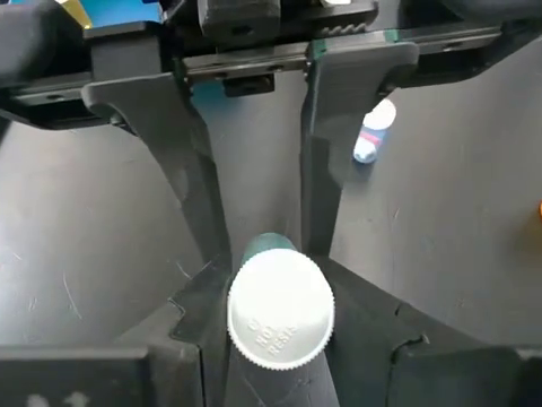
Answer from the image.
Question: Find the depth of the surface at column 139, row 150.
[1] 196 mm
[2] 106 mm
[3] 361 mm
[4] 58 mm
Answer: 3

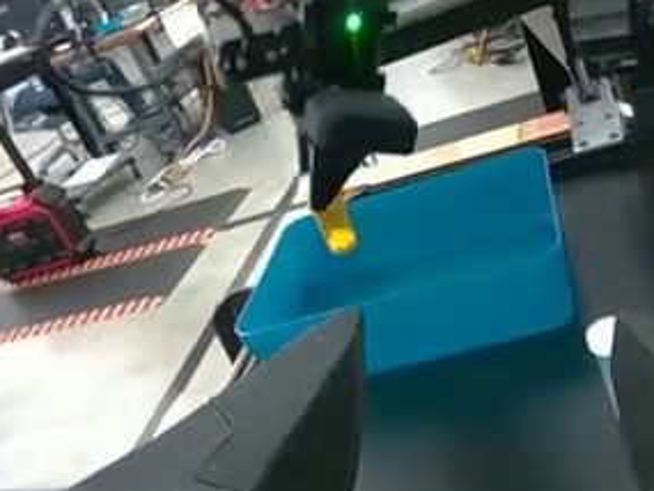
Question: Find the depth of the surface at column 184, row 382.
[1] 2299 mm
[2] 1542 mm
Answer: 1

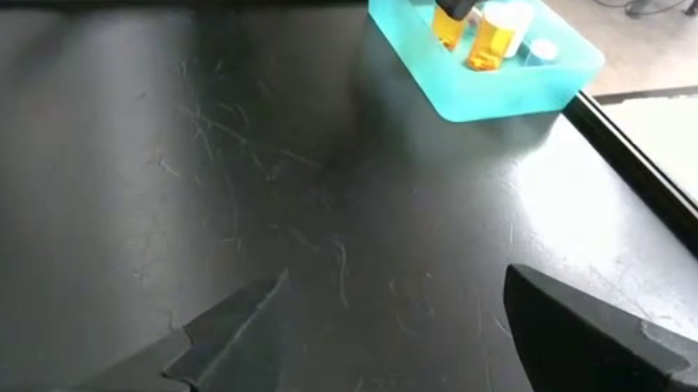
Question: Find the depth of the surface at column 308, row 269.
[1] 187 mm
[2] 326 mm
Answer: 2

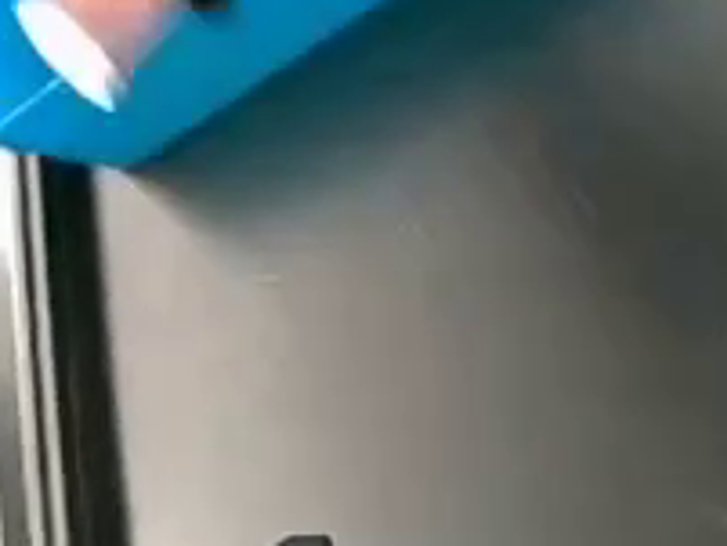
Question: Find the depth of the surface at column 5, row 182.
[1] 536 mm
[2] 311 mm
Answer: 1

